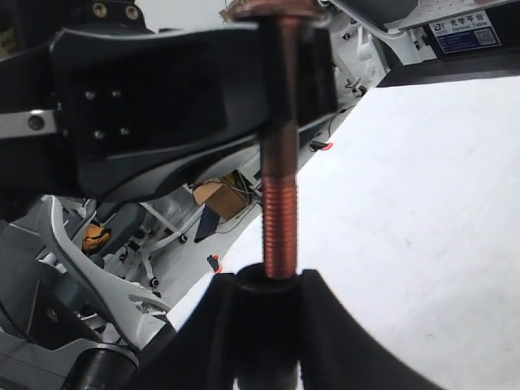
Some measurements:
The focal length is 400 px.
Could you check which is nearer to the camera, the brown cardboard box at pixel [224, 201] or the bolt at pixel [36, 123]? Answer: bolt
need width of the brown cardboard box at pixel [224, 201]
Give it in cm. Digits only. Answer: 18.8
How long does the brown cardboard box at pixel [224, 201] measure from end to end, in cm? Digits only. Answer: 30.3
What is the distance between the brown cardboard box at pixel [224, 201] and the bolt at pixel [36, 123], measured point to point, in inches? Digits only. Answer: 91.6
